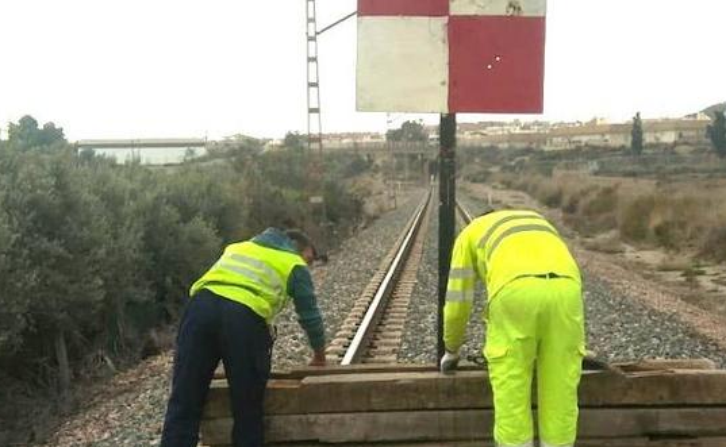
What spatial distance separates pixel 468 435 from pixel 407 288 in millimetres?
9386

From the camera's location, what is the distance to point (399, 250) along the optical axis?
67.2 feet

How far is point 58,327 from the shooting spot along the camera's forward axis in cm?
1051

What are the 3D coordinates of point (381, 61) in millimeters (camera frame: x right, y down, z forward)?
(107, -892, 5617)

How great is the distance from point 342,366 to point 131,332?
731 centimetres

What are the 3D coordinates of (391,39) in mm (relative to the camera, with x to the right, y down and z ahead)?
(159, -1009, 5604)

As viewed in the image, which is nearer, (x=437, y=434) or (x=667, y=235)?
(x=437, y=434)

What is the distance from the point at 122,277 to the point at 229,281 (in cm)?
742

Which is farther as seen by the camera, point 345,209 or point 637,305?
point 345,209

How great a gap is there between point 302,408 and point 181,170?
17427mm

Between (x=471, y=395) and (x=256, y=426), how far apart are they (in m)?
1.08

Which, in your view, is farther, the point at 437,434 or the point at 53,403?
the point at 53,403

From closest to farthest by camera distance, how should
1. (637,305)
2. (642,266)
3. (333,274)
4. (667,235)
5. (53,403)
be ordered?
(53,403), (637,305), (333,274), (642,266), (667,235)

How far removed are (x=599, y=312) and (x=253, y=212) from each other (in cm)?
1278

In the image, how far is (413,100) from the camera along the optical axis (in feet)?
18.3

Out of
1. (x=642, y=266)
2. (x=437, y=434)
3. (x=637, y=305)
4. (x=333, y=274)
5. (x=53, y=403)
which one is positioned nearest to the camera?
(x=437, y=434)

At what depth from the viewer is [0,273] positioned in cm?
934

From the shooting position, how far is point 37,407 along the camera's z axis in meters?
9.29

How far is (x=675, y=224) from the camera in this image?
28.1 meters

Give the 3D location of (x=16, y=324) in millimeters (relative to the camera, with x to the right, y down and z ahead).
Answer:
(-3089, 907, 9231)

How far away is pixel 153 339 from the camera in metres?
12.7

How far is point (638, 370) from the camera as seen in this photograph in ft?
17.6

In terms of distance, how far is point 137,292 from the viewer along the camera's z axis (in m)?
12.6
